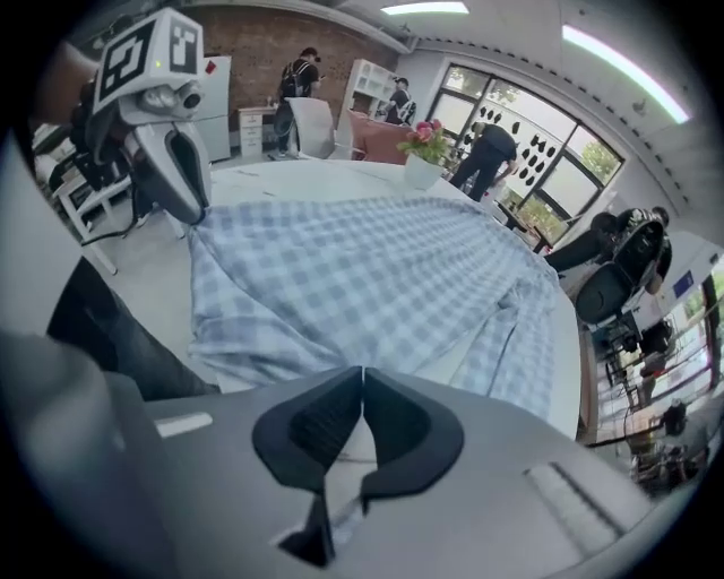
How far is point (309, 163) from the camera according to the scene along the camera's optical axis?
0.991ft

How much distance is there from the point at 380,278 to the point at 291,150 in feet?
10.767

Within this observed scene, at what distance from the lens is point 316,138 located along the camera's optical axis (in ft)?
2.865

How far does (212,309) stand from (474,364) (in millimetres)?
221

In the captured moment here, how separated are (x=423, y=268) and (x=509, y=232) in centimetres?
34.4

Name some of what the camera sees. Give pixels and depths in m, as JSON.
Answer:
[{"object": "trousers", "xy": [385, 282], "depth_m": 0.161}]

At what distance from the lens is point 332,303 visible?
5.21 inches

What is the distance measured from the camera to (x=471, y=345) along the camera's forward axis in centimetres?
14.4

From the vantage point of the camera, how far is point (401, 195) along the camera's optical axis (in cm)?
31.2

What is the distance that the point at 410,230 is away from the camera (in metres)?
0.236

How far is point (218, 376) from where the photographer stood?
0.081 metres

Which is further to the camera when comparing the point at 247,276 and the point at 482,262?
the point at 482,262

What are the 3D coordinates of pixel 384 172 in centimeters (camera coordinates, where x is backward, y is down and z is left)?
(-37.8, -27.8, -4.3)

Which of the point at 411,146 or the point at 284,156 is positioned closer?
the point at 411,146

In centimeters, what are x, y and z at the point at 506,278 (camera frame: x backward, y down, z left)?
(-21.3, -0.9, -20.8)

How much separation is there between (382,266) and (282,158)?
3.019 meters

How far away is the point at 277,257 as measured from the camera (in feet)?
0.471

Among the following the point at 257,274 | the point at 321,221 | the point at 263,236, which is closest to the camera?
the point at 257,274
